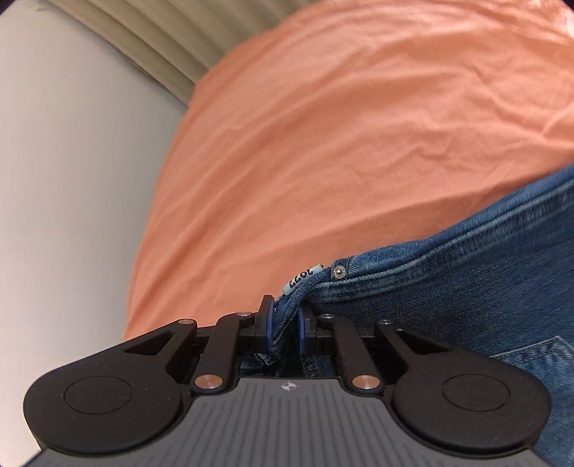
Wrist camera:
Of the two, the pale wall located at (x=72, y=180) and pixel (x=90, y=336), the one nearest the camera is pixel (x=90, y=336).
Comparing how far the orange bed sheet located at (x=323, y=144) and pixel (x=220, y=73) are from the camera, the farther is pixel (x=220, y=73).
Depth comparison of pixel (x=213, y=265) and pixel (x=359, y=237): the farther is pixel (x=213, y=265).
The pale wall located at (x=72, y=180) and pixel (x=213, y=265) sit about 88.2 cm from each other.
Taking depth into account, the orange bed sheet located at (x=323, y=144) and pixel (x=471, y=139) are 13.6 cm apart.
Pixel (x=360, y=411) sits 5.1 cm from the camera.
In this image, the depth of pixel (x=285, y=270) is roughly 19.8 cm.
Looking through the camera, pixel (x=471, y=139) is about 15.3 cm away.
